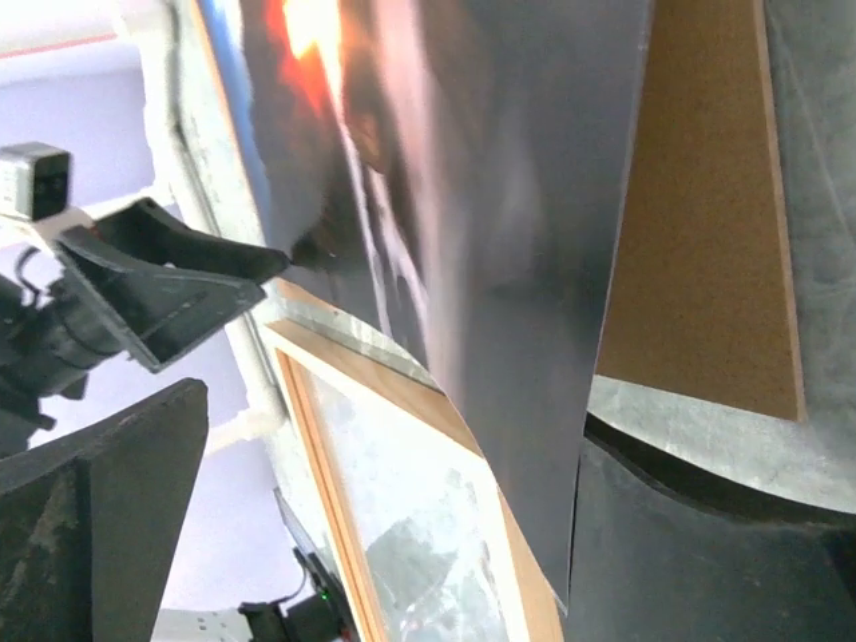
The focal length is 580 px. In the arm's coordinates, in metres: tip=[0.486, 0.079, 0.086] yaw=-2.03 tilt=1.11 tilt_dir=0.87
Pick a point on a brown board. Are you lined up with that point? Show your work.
Brown board: pixel (701, 333)
Spot straight below the gripper: (529, 331)
Error right in the picture ≈ 0.039 m
Error up in the picture ≈ 0.022 m
Picture right, in the arm's axes = (cos(yaw), sin(yaw)) = (cos(-2.03), sin(-2.03)) = (-0.443, -0.896)
Picture up, in the arm's axes = (-sin(yaw), cos(yaw)) = (0.896, -0.443)
Move = error right · picture right + error up · picture up = 0.039 · (-0.443, -0.896) + 0.022 · (0.896, -0.443) = (0.002, -0.045) m
New position = tip + move = (0.486, 0.079) + (0.002, -0.045) = (0.488, 0.034) m
Length of the move = √(0.002² + (-0.045)²) = 0.045 m
Lined up (within 0.02 m)? 0.045 ≥ 0.02, so no
